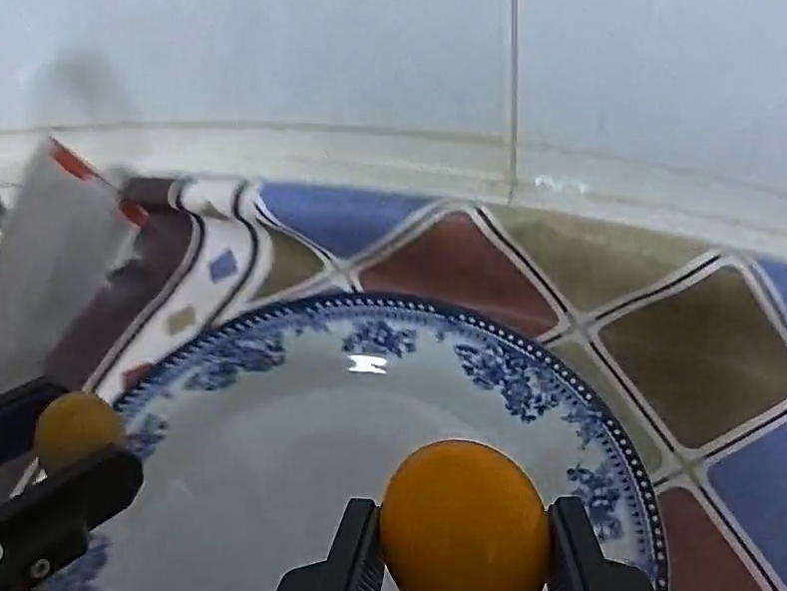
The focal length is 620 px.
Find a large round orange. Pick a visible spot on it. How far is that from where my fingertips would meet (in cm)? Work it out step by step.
Where the fingertips would meet: pixel (469, 518), depth ~ 12.9 cm
Large round orange: pixel (463, 525), depth ~ 10.2 cm
Forward = object depth - fingertip depth = 10.2 - 12.9 = -2.7 cm
Right of the fingertips ~ -0.1 cm
Down from the fingertips ~ -0.6 cm
Total distance = sqrt(forward**2 + right**2 + down**2) = sqrt((-2.7)**2 + (-0.1)**2 + (-0.6)**2) = 2.8 cm
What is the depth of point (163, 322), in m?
0.266
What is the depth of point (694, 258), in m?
0.221
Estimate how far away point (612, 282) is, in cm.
23.6
